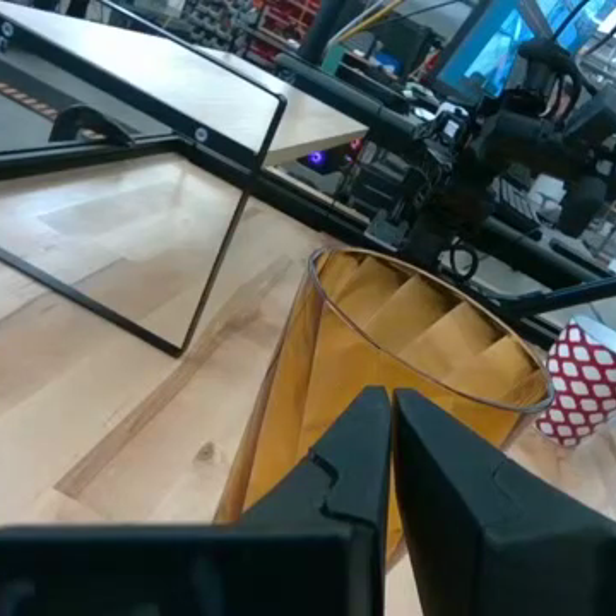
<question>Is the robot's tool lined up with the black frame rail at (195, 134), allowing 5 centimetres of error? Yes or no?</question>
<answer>No.</answer>
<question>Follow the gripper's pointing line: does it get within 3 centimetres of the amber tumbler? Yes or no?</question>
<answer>Yes.</answer>
